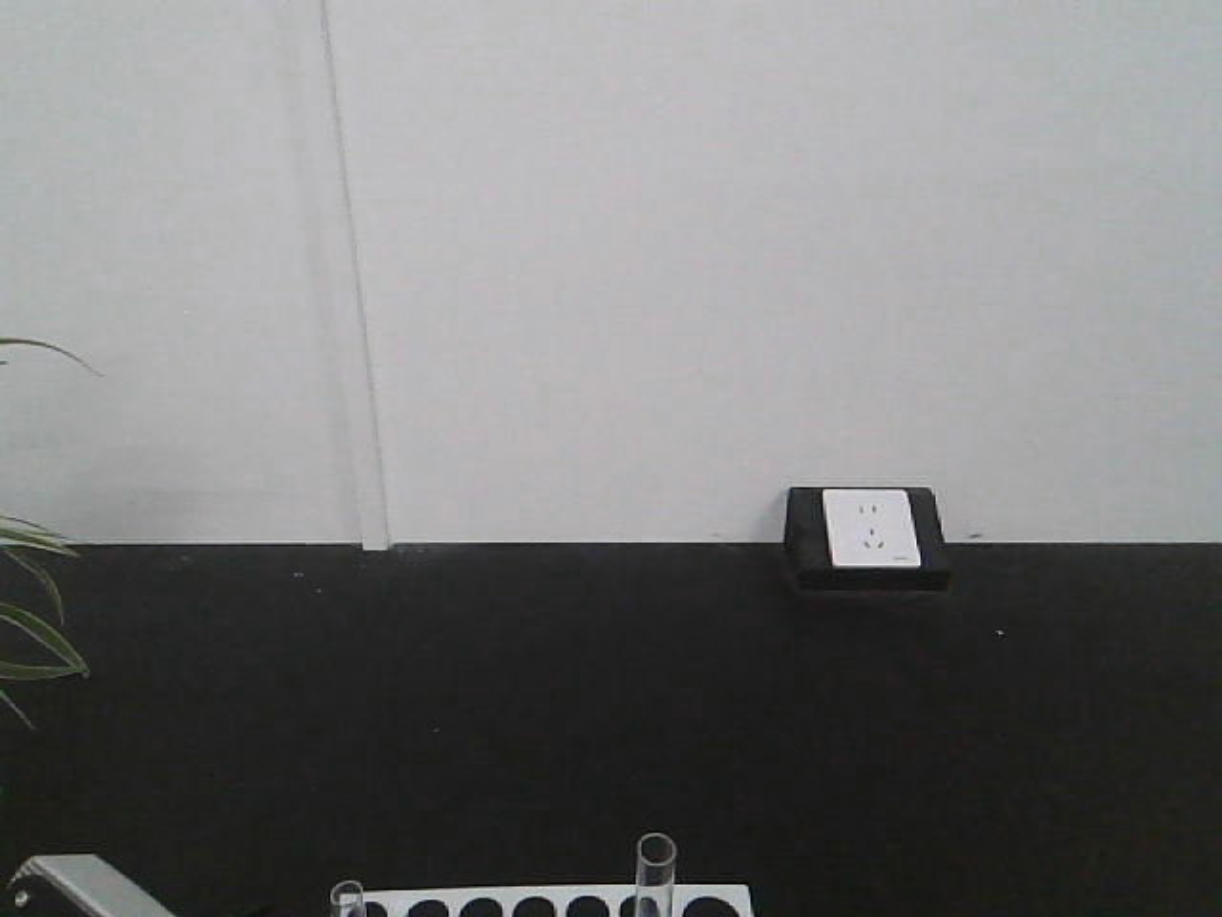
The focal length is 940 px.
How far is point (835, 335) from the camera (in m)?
0.91
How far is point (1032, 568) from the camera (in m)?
0.98
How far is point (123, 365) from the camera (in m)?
0.93
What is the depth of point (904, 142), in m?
0.84
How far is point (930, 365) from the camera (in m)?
0.93
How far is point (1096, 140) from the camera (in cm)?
83.4
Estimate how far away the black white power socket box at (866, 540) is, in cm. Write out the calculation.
Edge pixels: (866, 488), (866, 591)
Actual size ≈ 10.6 cm
Size in pixels = 591 − 488 = 103 px
Distance = focal length × actual size / size in pixels = 940 × 10.6 / 103 = 96.7 cm
